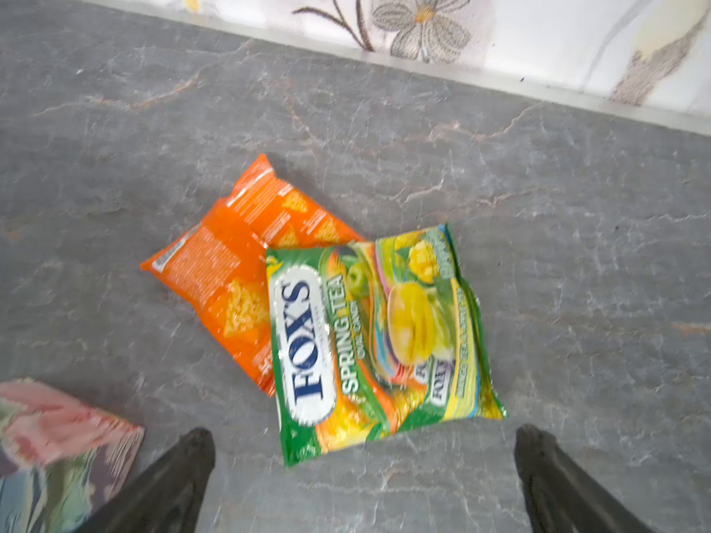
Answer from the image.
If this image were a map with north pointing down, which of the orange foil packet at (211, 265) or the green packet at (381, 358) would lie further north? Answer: The green packet
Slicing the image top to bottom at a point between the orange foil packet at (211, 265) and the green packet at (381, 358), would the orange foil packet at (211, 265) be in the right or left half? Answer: Left
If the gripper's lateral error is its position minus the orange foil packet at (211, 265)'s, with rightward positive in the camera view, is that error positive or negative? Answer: Positive
